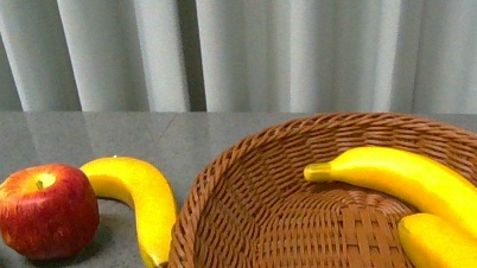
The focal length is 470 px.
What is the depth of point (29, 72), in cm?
62.3
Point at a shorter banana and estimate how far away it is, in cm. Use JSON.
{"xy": [133, 182], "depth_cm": 40.1}
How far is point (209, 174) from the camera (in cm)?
34.4
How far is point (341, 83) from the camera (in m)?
0.660
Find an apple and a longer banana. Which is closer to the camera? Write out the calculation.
Apple: at (46, 203), depth ≈ 33.4 cm
Longer banana: at (407, 176), depth ≈ 38.6 cm
Depths: 33.4 < 38.6
Answer: apple
